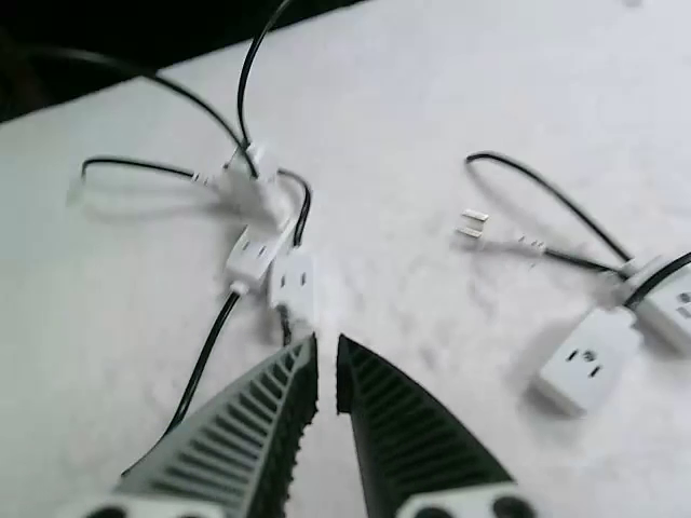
How far apart are the spot at pixel x=334, y=389 and the spot at pixel x=462, y=202 in real space, point to point in metres? No need to be exact.
0.13 m.
How far apart are the spot at pixel x=313, y=233 and the spot at pixel x=597, y=104 in real space, point to point in metres? No need to be exact.
0.20 m.
How far apart are the spot at pixel x=406, y=70 and the spot at pixel x=43, y=442 in real space, point to point in metres? No need to be exact.
0.32 m.
